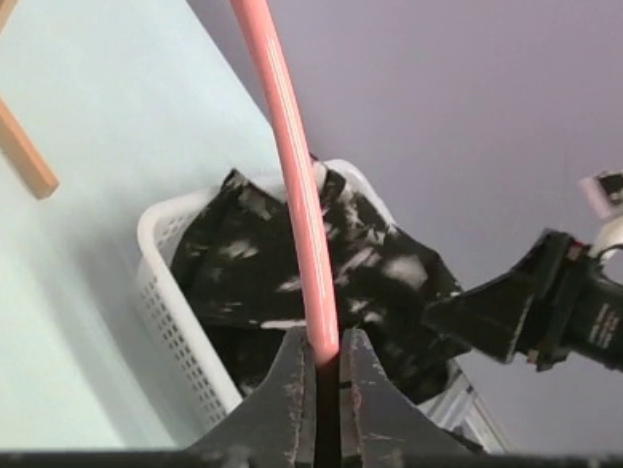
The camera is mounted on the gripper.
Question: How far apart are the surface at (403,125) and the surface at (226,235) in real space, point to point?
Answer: 0.334 metres.

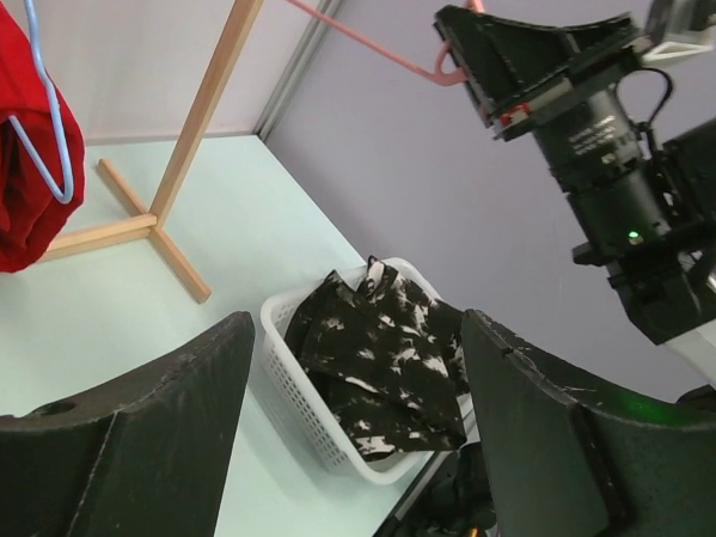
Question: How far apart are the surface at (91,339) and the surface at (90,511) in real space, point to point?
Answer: 0.546 metres.

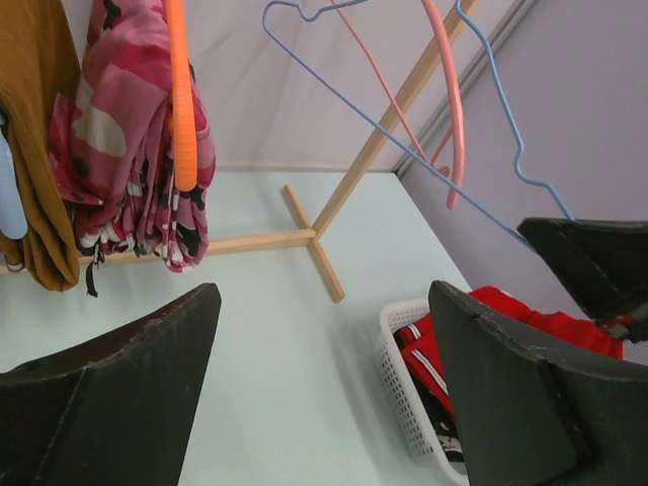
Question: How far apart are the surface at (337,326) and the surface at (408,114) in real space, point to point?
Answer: 0.549 metres.

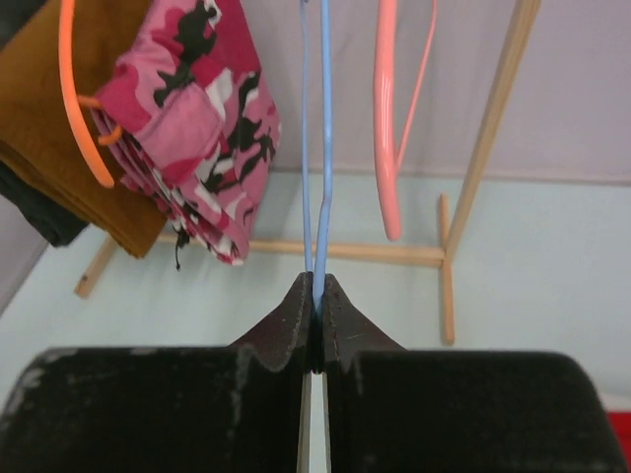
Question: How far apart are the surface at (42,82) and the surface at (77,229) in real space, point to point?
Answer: 0.196 metres.

